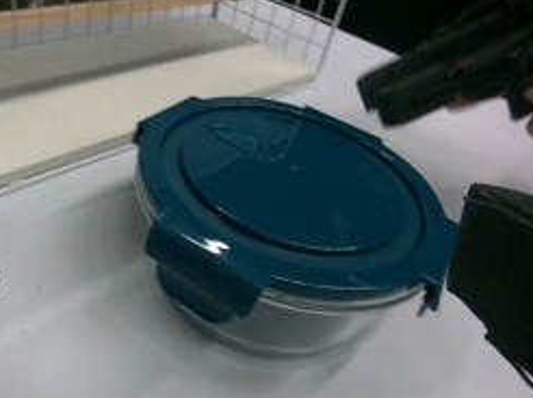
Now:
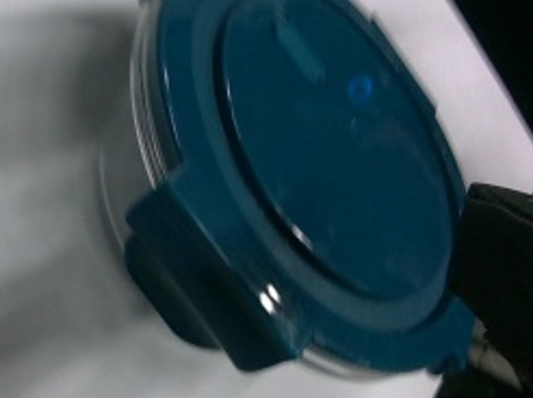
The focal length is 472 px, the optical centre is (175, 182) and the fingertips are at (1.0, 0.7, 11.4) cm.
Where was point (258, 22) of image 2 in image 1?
[207, 134]
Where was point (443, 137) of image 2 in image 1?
[393, 153]
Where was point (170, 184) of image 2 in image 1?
[158, 221]
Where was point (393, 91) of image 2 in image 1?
[328, 139]
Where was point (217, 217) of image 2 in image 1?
[192, 227]
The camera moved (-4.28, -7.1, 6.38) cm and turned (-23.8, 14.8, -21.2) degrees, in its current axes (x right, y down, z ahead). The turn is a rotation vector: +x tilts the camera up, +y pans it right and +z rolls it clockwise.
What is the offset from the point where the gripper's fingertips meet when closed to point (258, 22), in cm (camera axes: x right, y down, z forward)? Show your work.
In image 1: (207, 134)
Lens distortion: small
Corrected for the turn = (207, 134) rotated by (23.8, -14.8, 21.2) degrees = (139, -90)
Disparity in x = 139 - 258 = -119 px
Pixels from centre = 139 - 175 = -36 px
Depth = (focal length * move right - pixels from centre * move ahead) / disparity = (472 * (-4.28) - (-36) * 6.38) / (-119) = (-2020.16 - (-229.68)) / (-119) = -1790.48 / (-119) = 15.0 cm
Right of the camera = (x - centre x) * depth / focal length = (258 - 175) * 15.0 / 472 = 2.6 cm
Down from the camera = (y - centre y) * depth / focal length = (22 - 182) * 15.0 / 472 = -5.1 cm
From the fingertips = (right, down, depth) - fingertips = (2.6, -5.1, 15.0) - (1.0, 0.7, 11.4) = (1.6, -5.8, 3.6) cm
Is that point where the fingertips would close? no
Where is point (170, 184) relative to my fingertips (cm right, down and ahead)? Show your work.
In image 1: (158, 221)
Lens distortion: small
Corrected for the turn = (158, 221) rotated by (23.8, -14.8, 21.2) degrees = (53, -15)
Disparity in y = -15 - 184 = -199 px
Pixels from centre = -15 - 182 = -197 px
Depth = (focal length * move down - pixels from centre * move ahead) / disparity = (472 * (-7.1) - (-197) * 6.38) / (-199) = (-3351.2 - (-1256.86)) / (-199) = -2094.34 / (-199) = 10.5 cm
Right of the camera = (x - centre x) * depth / focal length = (170 - 175) * 10.5 / 472 = -0.1 cm
Down from the camera = (y - centre y) * depth / focal length = (184 - 182) * 10.5 / 472 = 0.0 cm
From the fingertips = (right, down, depth) - fingertips = (-0.1, 0.0, 10.5) - (1.0, 0.7, 11.4) = (-1.1, -0.7, -0.9) cm
Is that point where the fingertips would close? yes
